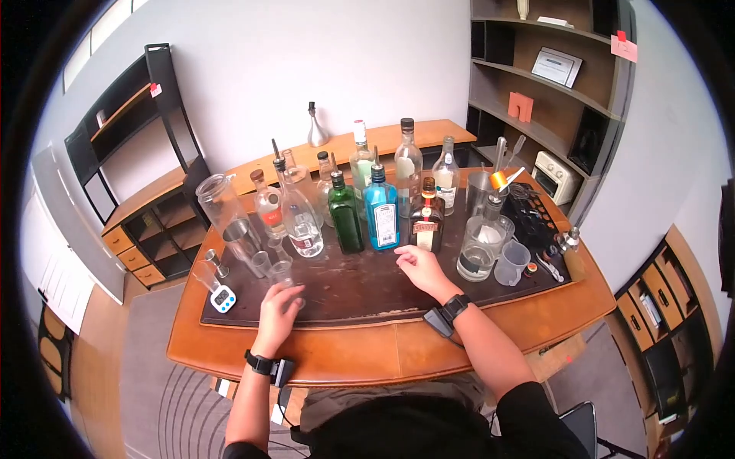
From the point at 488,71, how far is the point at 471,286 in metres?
1.692

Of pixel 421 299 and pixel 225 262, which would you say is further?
pixel 225 262

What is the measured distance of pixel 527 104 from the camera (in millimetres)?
1165

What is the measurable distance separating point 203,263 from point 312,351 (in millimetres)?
417

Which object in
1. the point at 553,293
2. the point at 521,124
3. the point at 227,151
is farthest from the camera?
the point at 227,151

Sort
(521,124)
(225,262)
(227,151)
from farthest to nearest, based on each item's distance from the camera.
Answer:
(227,151)
(521,124)
(225,262)

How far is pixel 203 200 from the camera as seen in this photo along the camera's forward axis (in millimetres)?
472

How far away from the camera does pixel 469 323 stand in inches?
15.78

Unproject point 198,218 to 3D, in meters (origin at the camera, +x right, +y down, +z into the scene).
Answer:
(-1.176, -0.131, 1.199)

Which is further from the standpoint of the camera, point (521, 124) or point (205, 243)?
point (521, 124)

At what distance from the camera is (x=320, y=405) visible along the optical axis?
0.461m

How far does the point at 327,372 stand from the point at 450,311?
28.3 cm

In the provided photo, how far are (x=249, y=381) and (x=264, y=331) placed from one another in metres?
0.113

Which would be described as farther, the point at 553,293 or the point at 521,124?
the point at 521,124

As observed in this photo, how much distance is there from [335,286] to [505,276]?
0.429 metres

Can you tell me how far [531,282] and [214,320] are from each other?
2.814 ft

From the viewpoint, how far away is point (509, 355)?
34.2 centimetres

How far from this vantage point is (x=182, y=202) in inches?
42.15

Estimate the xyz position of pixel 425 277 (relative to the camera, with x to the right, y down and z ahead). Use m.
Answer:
(0.095, 0.080, 0.473)

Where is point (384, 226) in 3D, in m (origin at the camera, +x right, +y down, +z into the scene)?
(0.014, -0.028, 0.579)

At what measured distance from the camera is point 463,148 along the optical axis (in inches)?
61.85

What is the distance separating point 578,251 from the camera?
52.3 cm

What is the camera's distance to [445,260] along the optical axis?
599mm
